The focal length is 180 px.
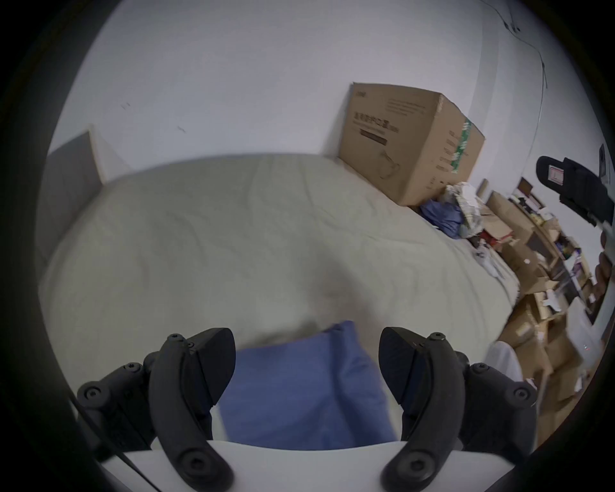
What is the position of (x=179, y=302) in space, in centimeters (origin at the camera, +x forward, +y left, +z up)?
(26.4, 23.0, -10.1)

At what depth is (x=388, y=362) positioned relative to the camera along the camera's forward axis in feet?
0.28

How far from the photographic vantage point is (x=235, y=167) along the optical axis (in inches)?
27.92

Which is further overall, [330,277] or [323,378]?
[330,277]

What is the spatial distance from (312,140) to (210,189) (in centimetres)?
71.6

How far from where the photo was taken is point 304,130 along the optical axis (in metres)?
0.91

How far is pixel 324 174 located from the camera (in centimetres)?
77.0

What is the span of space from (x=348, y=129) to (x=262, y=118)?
495 millimetres

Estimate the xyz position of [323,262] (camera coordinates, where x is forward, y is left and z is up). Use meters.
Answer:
(0.390, -0.033, -0.034)

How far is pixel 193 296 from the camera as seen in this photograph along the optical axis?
0.917 feet

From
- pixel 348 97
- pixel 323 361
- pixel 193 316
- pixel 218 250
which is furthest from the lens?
pixel 348 97

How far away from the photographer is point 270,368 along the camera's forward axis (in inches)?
8.43

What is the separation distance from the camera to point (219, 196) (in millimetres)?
522

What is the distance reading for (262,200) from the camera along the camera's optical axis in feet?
1.75

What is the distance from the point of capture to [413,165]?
22.94 inches

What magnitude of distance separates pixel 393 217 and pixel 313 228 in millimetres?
322

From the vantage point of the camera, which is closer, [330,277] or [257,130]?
[330,277]

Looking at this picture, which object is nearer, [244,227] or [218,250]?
[218,250]

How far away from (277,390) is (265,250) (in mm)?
276

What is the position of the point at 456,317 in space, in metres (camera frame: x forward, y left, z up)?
(0.320, -0.360, -0.171)

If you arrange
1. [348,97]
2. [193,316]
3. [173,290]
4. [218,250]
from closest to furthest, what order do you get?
[193,316]
[173,290]
[218,250]
[348,97]

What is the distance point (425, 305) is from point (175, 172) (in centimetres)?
103.4

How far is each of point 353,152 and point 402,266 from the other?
2.519ft
